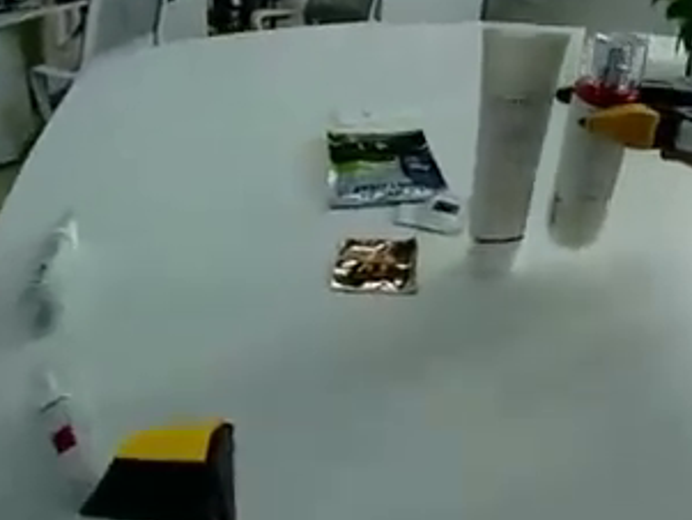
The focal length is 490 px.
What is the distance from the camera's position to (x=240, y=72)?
0.78 m

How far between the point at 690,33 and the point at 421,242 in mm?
889

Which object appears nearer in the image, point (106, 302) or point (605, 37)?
point (605, 37)

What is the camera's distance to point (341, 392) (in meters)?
0.29

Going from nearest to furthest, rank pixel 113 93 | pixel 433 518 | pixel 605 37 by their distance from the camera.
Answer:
pixel 433 518 < pixel 605 37 < pixel 113 93

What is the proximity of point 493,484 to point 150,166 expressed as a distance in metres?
0.48

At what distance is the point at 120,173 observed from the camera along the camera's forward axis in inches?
20.39

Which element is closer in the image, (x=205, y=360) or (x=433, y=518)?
(x=433, y=518)

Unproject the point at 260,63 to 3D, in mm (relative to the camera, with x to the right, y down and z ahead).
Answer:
(-171, -340, 821)

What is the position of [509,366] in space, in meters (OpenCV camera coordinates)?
(0.102, 0.070, 0.295)

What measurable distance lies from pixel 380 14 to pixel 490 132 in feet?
9.07

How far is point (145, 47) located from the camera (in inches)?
68.60

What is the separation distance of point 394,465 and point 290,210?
262 millimetres

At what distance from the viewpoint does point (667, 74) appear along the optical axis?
2.844ft

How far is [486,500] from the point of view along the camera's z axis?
0.23 m

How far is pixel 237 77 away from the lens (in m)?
0.77

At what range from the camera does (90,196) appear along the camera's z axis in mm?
482
